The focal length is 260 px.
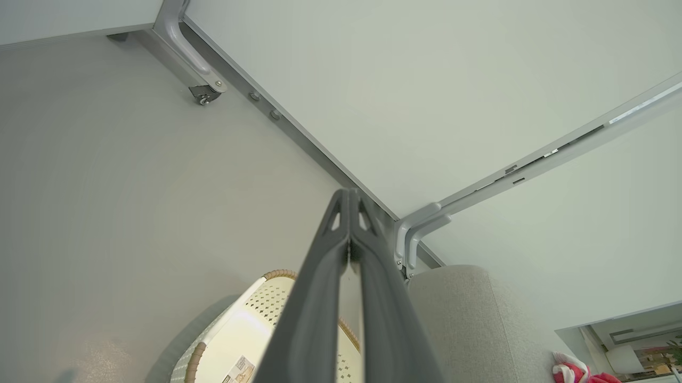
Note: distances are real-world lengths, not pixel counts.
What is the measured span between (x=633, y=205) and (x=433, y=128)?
68.8 centimetres

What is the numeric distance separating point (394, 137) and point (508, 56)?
34.2 cm

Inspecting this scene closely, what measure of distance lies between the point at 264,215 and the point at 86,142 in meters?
0.372

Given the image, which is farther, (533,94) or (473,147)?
(473,147)

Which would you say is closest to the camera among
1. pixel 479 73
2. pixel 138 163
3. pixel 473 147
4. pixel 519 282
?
pixel 138 163

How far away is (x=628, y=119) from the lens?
2.133 ft

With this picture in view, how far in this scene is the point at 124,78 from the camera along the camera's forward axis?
56.9 centimetres

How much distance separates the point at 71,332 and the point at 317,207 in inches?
22.82

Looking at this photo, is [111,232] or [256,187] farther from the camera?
[256,187]

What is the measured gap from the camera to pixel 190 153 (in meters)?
0.597

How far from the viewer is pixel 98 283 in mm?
380

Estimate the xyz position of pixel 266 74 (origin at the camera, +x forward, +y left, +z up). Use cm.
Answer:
(75.0, 21.6, 31.2)

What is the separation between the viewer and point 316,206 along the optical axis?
81.0 centimetres

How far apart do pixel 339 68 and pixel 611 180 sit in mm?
862

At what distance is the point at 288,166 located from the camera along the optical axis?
0.812m

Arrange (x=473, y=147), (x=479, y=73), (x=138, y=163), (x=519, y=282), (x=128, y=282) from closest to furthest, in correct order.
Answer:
(x=128, y=282), (x=138, y=163), (x=479, y=73), (x=473, y=147), (x=519, y=282)

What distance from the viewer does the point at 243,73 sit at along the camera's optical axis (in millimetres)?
761

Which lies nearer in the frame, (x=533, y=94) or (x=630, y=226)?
(x=533, y=94)

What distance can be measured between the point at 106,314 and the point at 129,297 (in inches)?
1.40

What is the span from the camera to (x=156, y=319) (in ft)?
1.340

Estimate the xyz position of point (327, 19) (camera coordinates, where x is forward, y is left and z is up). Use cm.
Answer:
(63.9, 3.4, 40.2)

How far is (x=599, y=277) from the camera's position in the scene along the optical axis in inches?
38.32

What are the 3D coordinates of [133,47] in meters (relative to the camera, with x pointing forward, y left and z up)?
(0.624, 0.515, 0.336)
